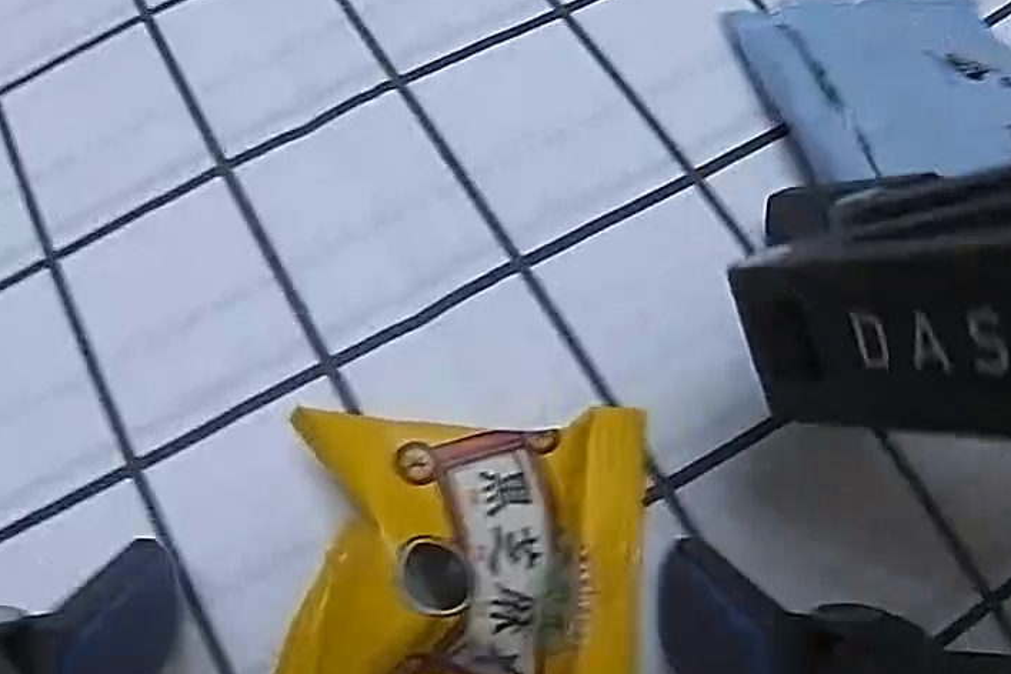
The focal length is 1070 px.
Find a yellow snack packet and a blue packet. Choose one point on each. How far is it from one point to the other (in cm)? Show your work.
Yellow snack packet: pixel (473, 600), depth ≈ 14.0 cm
Blue packet: pixel (886, 84), depth ≈ 18.2 cm
Offset in the image plane ≈ 11.3 cm
Depth offset = 18.2 − 14.0 = 4.2 cm
Distance = √(offset in the image plane² + depth offset²) = √(11.3² + 4.2²) = 12.1 cm
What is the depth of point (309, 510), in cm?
17.1
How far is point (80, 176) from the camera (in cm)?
20.4
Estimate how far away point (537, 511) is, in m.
0.15
